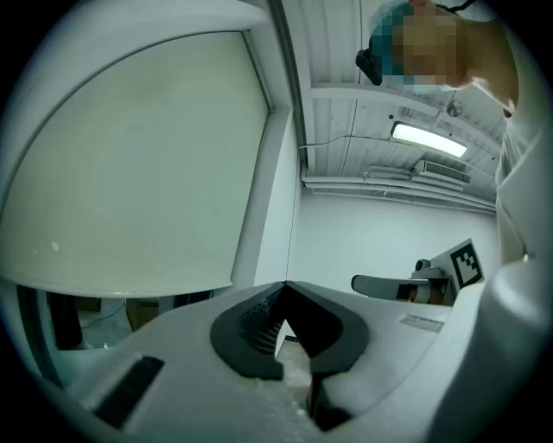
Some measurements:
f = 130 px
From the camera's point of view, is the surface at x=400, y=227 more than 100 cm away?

Yes

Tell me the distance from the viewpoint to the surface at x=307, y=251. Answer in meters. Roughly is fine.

I'd estimate 1.93 m.

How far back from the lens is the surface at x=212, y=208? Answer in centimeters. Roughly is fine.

It's roughly 43 cm from the lens.

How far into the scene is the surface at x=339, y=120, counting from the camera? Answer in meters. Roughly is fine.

Estimated at 1.24 m.

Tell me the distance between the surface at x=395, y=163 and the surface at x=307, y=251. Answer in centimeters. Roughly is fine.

Best guess: 198 cm.

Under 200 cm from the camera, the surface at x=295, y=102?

Yes

